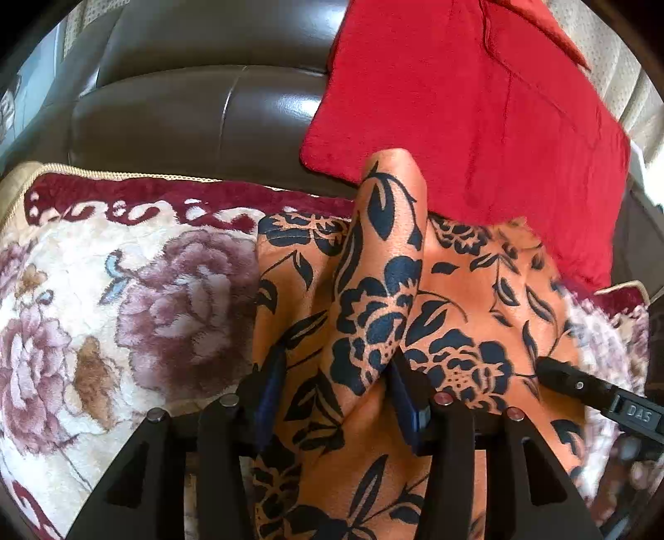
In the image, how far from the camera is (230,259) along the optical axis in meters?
0.186

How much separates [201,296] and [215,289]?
0.012 metres

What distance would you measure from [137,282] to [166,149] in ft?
0.607

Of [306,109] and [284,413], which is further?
[306,109]

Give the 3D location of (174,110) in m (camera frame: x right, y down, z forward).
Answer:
(-0.190, -0.212, 0.214)

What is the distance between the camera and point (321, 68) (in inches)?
8.97

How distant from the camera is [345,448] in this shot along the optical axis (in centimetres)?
8.5

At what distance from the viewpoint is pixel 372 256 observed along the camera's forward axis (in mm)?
98

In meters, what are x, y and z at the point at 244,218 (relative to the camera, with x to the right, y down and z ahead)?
(-0.079, -0.060, 0.219)

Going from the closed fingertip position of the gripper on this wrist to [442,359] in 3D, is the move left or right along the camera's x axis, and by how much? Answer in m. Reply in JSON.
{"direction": "right", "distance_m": 0.056}

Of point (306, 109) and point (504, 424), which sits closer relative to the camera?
point (504, 424)

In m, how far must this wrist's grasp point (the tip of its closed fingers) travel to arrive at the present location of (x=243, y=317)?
0.067

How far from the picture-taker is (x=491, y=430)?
64 millimetres

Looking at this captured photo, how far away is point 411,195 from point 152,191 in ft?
0.885

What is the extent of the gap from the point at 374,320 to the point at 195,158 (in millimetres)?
279

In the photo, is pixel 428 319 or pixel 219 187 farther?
pixel 219 187

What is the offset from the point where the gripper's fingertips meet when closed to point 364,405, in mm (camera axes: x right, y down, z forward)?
(14, 14, -36)

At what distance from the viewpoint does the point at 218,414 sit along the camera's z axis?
0.068 meters

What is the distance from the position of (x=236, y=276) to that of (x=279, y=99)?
0.209 meters

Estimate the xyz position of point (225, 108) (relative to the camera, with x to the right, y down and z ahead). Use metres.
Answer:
(-0.120, -0.202, 0.224)

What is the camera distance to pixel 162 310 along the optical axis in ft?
0.487

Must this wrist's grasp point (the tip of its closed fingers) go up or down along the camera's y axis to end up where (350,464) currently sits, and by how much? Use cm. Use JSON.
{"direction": "down", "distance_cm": 3.4}

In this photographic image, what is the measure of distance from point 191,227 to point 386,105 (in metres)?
0.250

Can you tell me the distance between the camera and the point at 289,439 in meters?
0.099

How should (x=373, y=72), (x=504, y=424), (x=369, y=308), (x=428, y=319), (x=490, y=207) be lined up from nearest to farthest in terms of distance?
1. (x=504, y=424)
2. (x=369, y=308)
3. (x=428, y=319)
4. (x=373, y=72)
5. (x=490, y=207)

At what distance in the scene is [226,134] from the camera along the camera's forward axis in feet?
0.776

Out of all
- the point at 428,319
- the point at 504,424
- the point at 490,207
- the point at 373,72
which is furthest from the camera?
the point at 490,207
